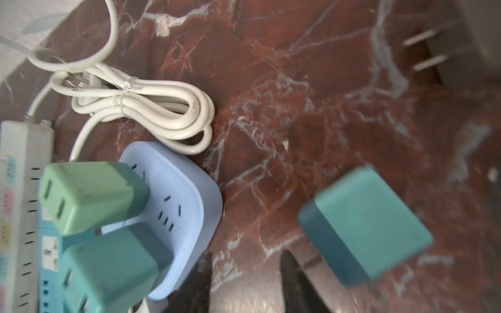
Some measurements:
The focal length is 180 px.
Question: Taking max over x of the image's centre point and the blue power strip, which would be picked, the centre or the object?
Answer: The centre

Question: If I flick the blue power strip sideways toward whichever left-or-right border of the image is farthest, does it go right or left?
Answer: Right

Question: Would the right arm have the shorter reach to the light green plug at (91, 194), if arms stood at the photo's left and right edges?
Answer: No

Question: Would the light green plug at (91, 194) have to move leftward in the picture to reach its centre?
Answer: No

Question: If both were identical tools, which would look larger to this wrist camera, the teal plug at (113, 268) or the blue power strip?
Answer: The teal plug

